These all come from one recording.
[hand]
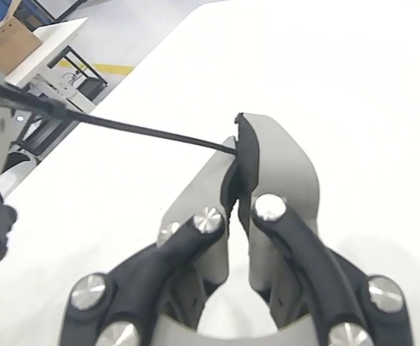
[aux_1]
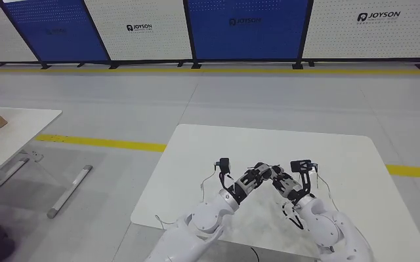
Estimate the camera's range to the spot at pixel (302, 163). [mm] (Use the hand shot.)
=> 97 mm
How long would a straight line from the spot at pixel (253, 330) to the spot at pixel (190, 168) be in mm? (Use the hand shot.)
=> 176 mm
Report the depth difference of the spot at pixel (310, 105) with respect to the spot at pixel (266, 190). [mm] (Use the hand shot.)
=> 195 mm
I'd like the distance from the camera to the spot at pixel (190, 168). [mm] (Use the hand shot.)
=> 339 mm
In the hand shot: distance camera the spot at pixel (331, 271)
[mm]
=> 70 mm
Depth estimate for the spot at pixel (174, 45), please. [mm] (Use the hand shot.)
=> 560 mm
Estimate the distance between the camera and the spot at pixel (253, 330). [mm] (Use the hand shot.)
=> 210 mm
